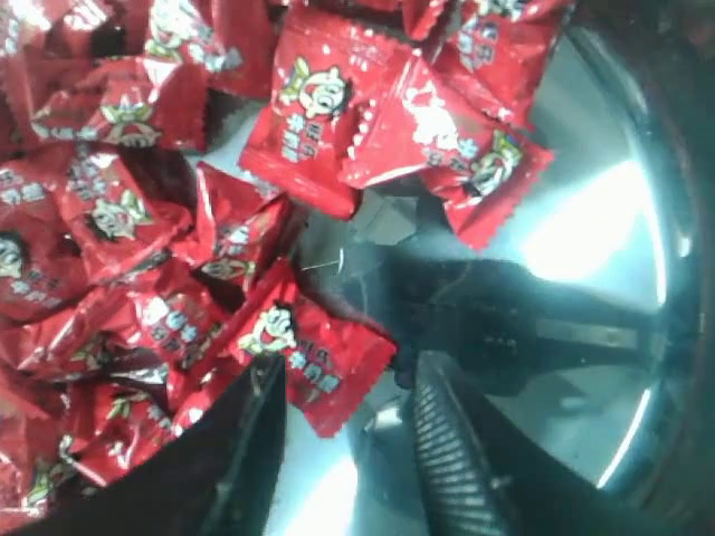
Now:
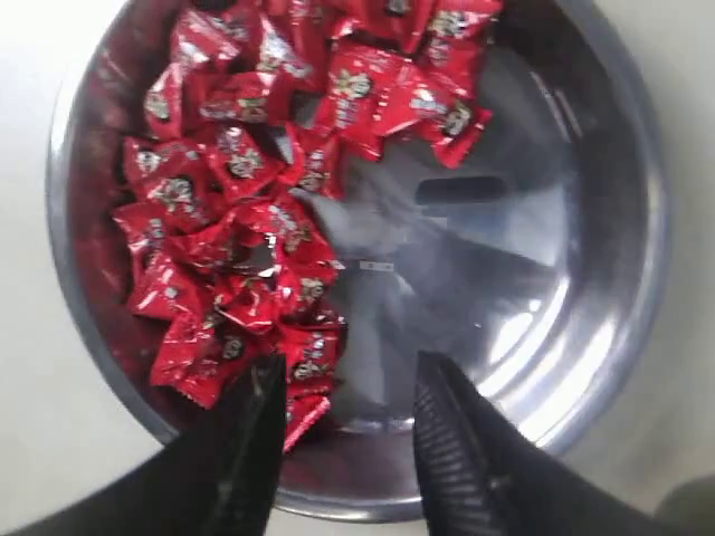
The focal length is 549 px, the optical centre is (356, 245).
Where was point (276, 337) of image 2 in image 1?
hidden
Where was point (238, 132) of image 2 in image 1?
[107, 160]
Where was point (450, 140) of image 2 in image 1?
[479, 201]
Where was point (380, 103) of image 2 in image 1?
[360, 126]
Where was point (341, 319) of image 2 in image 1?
hidden
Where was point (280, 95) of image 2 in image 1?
[183, 101]
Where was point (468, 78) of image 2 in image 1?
[522, 94]
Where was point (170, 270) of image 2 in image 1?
out of view
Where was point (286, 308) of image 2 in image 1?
hidden
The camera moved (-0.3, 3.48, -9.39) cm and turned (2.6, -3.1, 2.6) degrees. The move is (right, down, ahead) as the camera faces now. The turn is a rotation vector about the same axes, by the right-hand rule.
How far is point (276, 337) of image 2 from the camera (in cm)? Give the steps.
Same point in image 1: hidden, so can't triangulate
Estimated depth ≈ 23.0 cm
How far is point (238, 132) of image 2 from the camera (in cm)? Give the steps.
Same point in image 1: (107, 160)
Lens distortion: small
Without the rotation = (107, 160) rotated by (-2.6, 3.1, -2.6) degrees = (140, 197)
Disparity in x = 140 − 238 = -98 px
Pixels from centre = 140 − 356 = -216 px
Depth = (focal length × move right − pixels from centre × move ahead) ÷ disparity = (549 × (-0.3) − (-216) × (-9.39)) ÷ (-98) = (-164.7 − 2028.24) ÷ (-98) = -2192.94 ÷ (-98) = 22.4 cm
